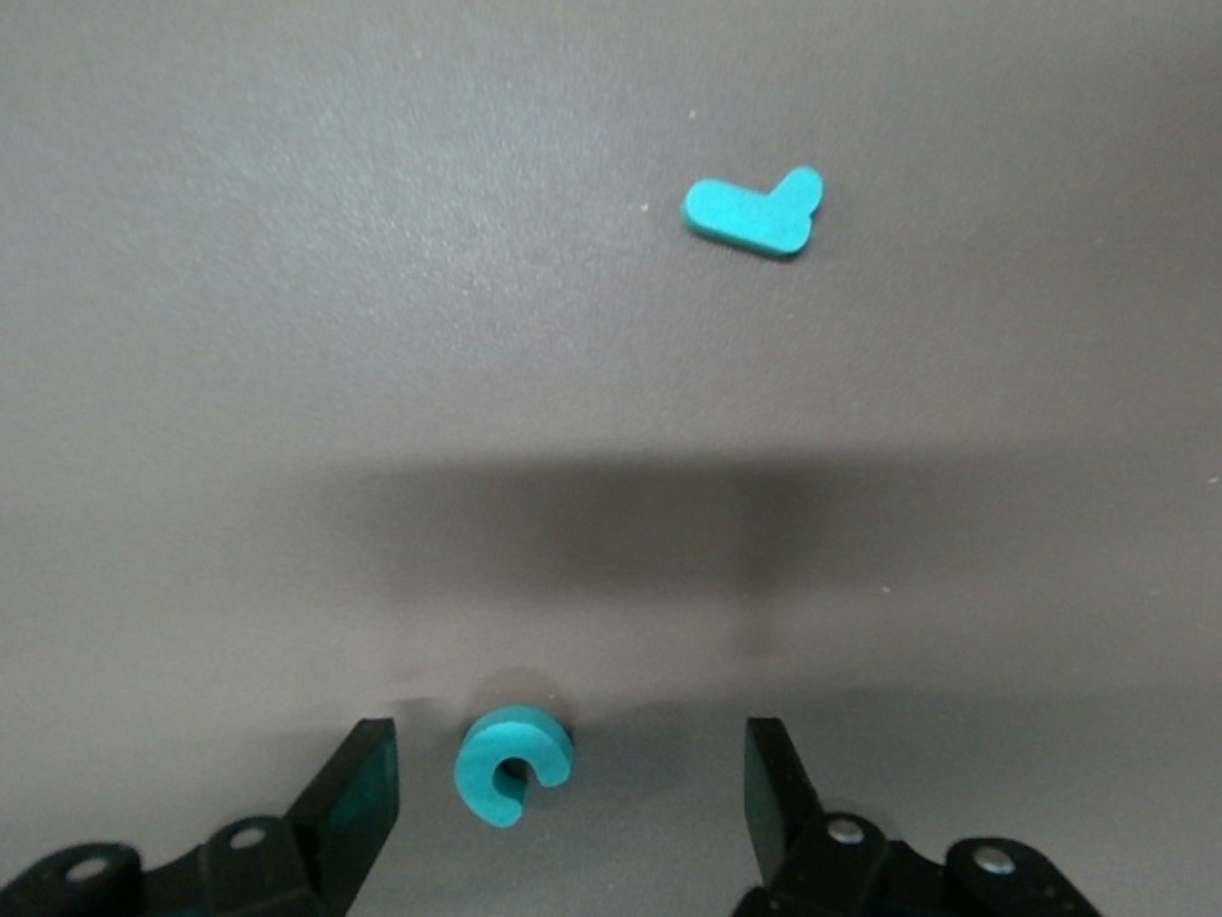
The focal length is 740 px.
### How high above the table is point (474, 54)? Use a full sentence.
Measured up from the table, point (474, 54) is at 0.0 inches.

